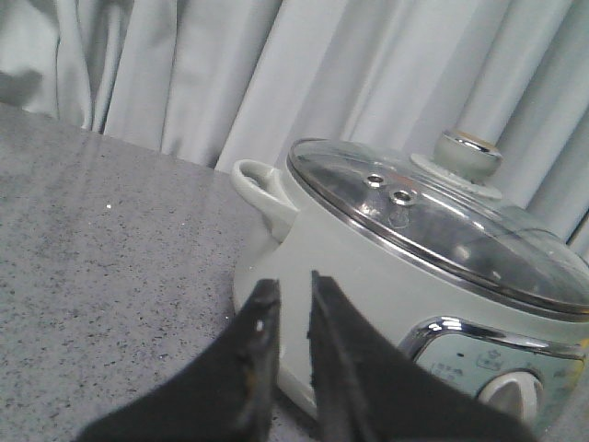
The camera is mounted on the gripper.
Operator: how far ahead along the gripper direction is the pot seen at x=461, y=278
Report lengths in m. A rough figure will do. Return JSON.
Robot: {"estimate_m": 0.11}
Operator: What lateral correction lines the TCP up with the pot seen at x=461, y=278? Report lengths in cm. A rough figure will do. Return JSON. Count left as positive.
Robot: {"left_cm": -9}
